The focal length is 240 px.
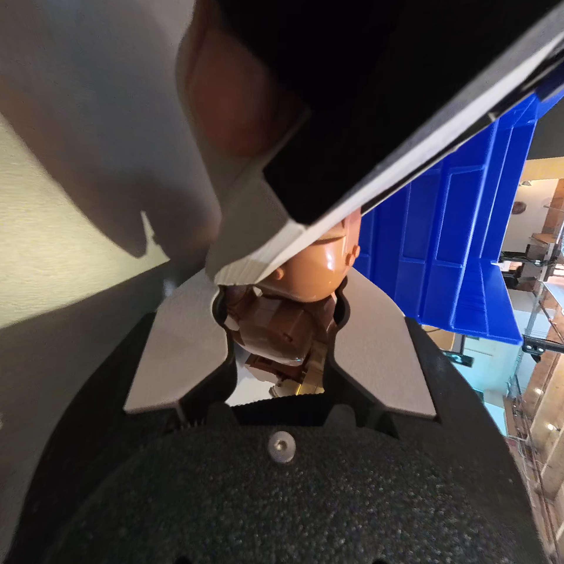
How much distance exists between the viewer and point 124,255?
0.108m

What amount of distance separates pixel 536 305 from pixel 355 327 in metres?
7.082

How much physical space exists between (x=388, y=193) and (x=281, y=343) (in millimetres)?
78

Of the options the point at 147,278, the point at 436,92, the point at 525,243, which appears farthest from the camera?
the point at 525,243

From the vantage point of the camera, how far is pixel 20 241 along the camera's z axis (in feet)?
0.269

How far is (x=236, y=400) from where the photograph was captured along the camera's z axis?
19.0 cm

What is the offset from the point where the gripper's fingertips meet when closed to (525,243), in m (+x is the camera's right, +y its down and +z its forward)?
(5.002, -0.777, 4.707)

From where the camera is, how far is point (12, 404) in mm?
87

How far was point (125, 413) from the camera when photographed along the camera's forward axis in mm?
59

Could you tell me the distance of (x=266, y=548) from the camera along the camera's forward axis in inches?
1.49

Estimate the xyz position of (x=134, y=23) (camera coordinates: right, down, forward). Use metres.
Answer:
(-0.061, -0.106, 0.097)

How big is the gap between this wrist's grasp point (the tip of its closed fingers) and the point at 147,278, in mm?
72

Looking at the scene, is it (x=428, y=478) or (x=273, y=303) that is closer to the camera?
(x=428, y=478)

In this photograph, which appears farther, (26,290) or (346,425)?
(26,290)

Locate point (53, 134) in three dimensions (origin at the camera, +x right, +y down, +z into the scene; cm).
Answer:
(-8.1, -5.2, 8.4)

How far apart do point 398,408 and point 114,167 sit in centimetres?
13.5

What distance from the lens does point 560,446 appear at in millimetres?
4370

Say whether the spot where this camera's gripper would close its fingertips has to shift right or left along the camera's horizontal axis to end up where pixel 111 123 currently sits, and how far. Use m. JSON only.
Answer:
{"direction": "left", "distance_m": 0.069}

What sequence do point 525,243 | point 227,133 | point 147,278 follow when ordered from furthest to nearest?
point 525,243 > point 147,278 > point 227,133

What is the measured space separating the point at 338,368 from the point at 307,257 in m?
0.037

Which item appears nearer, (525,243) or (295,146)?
(295,146)

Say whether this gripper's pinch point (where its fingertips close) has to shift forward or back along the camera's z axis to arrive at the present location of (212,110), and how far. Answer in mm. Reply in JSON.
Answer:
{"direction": "back", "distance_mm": 98}

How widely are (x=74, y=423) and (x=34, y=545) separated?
0.069 feet

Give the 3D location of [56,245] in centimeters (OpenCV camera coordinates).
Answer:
(-8.5, -1.4, 9.0)

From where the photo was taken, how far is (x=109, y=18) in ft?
0.298

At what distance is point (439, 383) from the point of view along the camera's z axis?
6.8 centimetres

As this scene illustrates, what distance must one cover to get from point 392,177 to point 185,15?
0.141 metres
